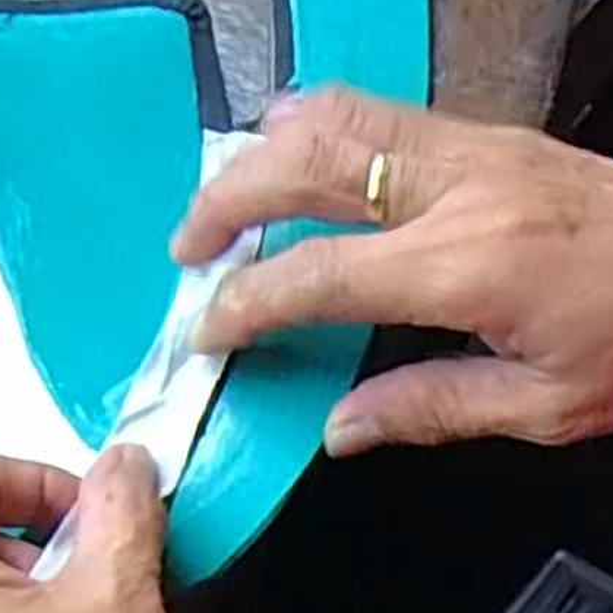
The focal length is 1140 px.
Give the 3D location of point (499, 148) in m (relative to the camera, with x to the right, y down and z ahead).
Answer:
(0.047, -0.038, 0.286)

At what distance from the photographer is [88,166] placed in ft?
1.102

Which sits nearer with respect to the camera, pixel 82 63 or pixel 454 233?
pixel 454 233

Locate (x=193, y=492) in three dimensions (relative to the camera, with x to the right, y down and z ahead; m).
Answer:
(-0.029, 0.048, 0.291)

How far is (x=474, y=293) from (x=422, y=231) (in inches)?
0.77

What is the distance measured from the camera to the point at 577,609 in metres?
0.327

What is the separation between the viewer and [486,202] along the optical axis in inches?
10.51

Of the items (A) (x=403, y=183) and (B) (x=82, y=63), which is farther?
(B) (x=82, y=63)

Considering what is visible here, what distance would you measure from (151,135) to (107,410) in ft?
0.286

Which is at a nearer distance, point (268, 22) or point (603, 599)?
point (603, 599)

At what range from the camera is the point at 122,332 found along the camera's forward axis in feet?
1.041

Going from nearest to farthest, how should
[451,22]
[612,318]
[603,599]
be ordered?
[612,318], [603,599], [451,22]

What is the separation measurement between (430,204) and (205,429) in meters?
0.084

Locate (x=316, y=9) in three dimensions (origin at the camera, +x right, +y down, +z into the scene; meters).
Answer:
(0.003, -0.092, 0.365)

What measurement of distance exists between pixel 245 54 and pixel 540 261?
14.8 cm

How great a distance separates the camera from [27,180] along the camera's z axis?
332 mm

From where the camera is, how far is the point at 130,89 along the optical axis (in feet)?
1.136

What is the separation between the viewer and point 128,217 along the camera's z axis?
1.092 ft

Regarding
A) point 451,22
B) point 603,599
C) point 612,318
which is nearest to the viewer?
point 612,318

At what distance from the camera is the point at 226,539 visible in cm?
28.3

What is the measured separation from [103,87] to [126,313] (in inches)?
2.84

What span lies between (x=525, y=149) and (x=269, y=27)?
117mm

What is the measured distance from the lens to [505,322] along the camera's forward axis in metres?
0.265
